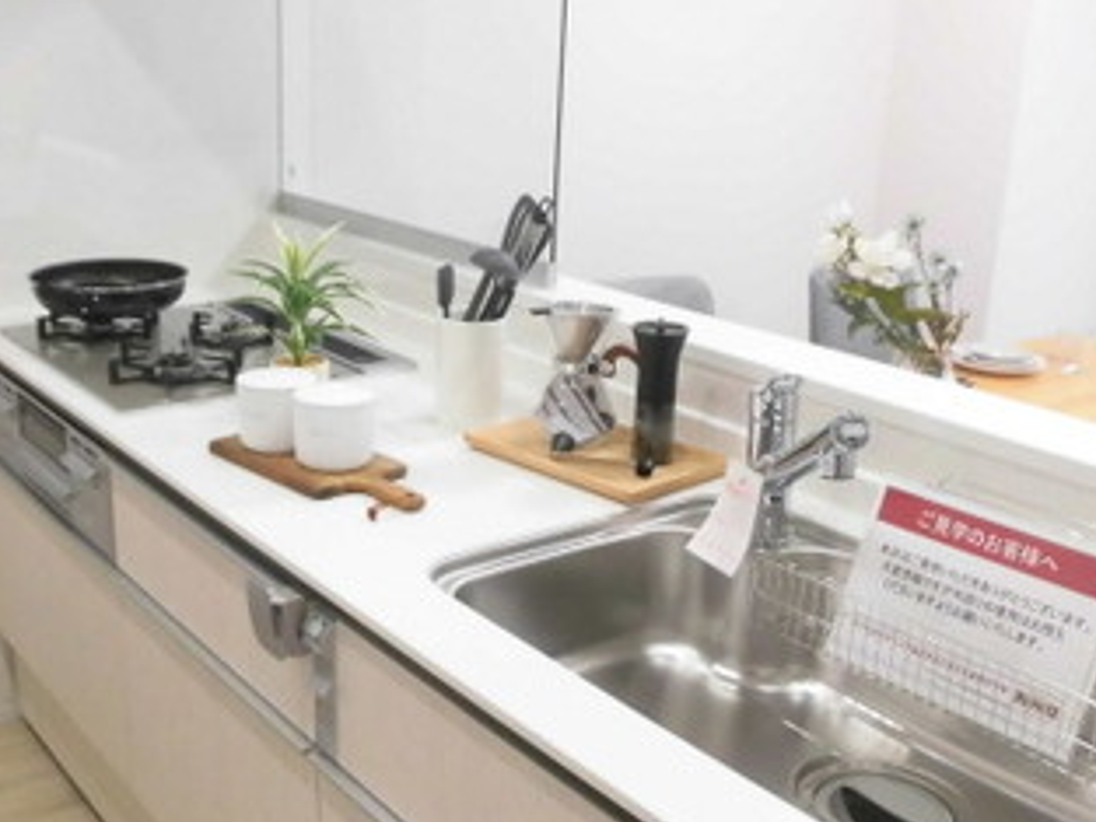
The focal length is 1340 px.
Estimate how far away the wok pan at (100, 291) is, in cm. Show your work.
Edge pixels: (32, 291), (185, 291)
Physical size ≈ 27.2 cm
Apparent size = 185 - 32 = 153 px
Distance = focal length * physical size / apparent size = 1340 * 27.2 / 153 = 238.2 cm
